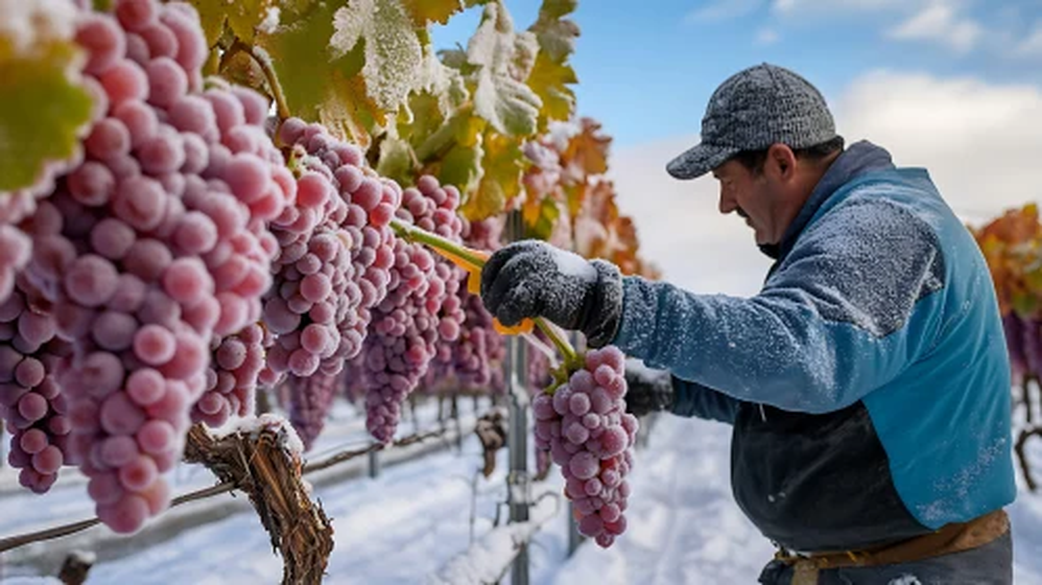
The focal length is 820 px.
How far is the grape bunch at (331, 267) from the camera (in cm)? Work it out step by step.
Endpoints: (299, 118), (274, 382)
Physical size ≈ 29.7 cm
Size in the image = √((299 - 274)² + (382 - 118)²) = 265 px
Depth = focal length × physical size / size in the image = 820 × 29.7 / 265 = 91.9 cm
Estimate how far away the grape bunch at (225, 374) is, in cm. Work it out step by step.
Endpoints: (246, 327), (219, 426)
Physical size ≈ 10.3 cm
Size in the image = √((246 - 219)² + (426 - 327)²) = 103 px
Depth = focal length × physical size / size in the image = 820 × 10.3 / 103 = 82.0 cm
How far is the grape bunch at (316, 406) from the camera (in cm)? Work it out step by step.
Endpoints: (333, 374), (307, 451)
Physical size ≈ 28.2 cm
Size in the image = √((333 - 307)² + (451 - 374)²) = 81 px
Depth = focal length × physical size / size in the image = 820 × 28.2 / 81 = 285.5 cm
